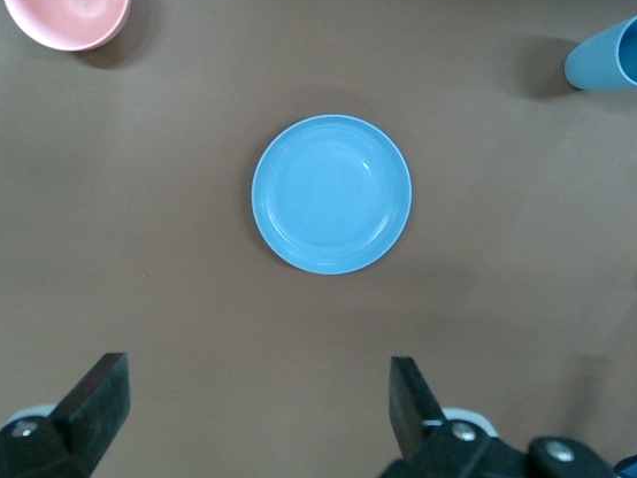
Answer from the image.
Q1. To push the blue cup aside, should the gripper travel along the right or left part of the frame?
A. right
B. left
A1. A. right

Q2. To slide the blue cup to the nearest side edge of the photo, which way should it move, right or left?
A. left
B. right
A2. B. right

